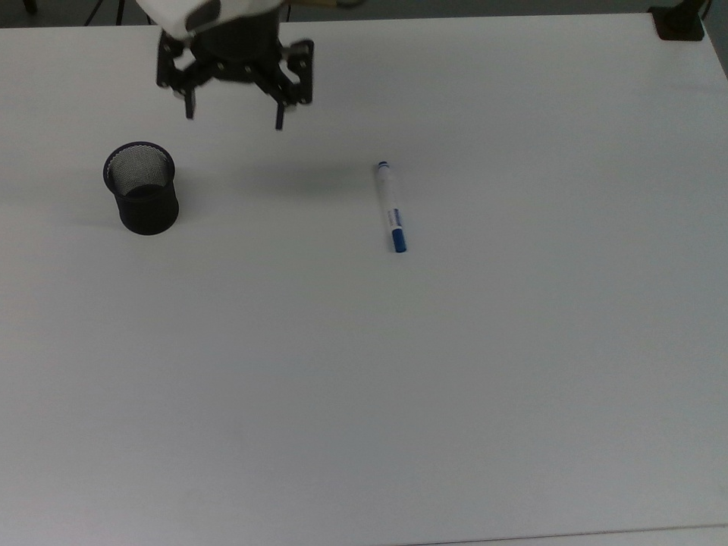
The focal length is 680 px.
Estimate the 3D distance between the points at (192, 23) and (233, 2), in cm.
3.6
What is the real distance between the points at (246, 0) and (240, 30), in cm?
3.7
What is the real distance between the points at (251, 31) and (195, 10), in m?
0.069
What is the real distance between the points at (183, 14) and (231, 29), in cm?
6.4
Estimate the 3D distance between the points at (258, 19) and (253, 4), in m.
0.026
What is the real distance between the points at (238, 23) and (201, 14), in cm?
4.8
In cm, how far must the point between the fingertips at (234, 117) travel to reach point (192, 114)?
4.4
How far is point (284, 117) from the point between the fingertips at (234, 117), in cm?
5.5
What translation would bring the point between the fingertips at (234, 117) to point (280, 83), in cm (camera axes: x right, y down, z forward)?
4.7, -2.4, -3.9
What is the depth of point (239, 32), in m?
0.555
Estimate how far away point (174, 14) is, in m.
0.493
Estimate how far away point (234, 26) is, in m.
0.549
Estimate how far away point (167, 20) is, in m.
0.495
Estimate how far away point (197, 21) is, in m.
0.511
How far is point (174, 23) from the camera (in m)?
0.498
